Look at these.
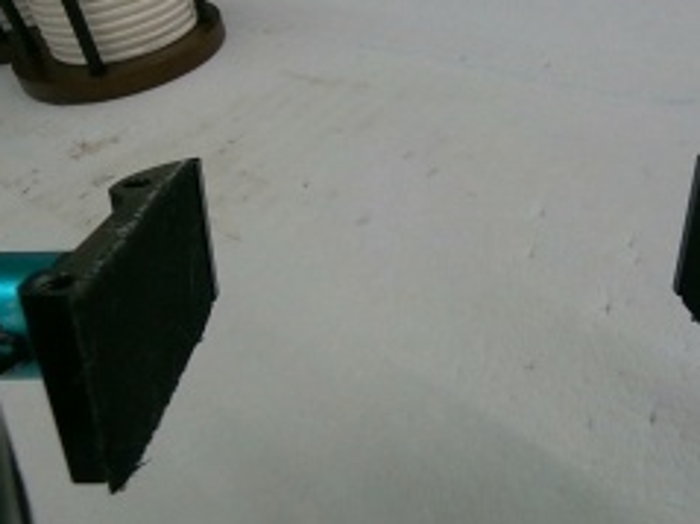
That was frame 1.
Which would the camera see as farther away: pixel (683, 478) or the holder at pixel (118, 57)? Looks like the holder at pixel (118, 57).
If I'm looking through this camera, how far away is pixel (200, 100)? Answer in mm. Its depth is about 288 mm.
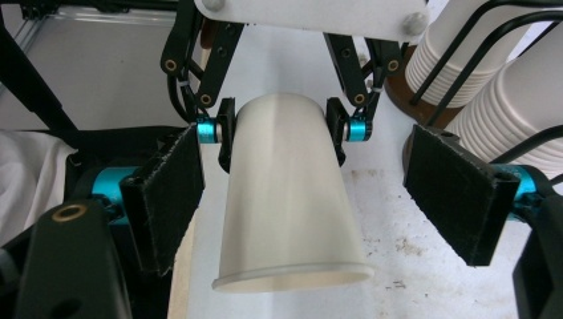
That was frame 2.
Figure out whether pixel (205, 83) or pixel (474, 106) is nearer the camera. It's pixel (205, 83).
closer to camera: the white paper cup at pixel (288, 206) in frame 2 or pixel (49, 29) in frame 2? That would be the white paper cup at pixel (288, 206) in frame 2.
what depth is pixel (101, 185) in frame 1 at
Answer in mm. It's 247 mm away.
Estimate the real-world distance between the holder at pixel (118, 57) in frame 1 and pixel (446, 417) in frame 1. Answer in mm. approx 246 mm
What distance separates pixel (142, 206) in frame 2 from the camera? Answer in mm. It's roughly 69 mm from the lens.
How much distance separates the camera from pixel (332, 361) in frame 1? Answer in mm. 164 mm or so.
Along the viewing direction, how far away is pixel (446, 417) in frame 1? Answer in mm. About 146 mm.
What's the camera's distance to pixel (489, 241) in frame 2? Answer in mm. Around 73 mm.
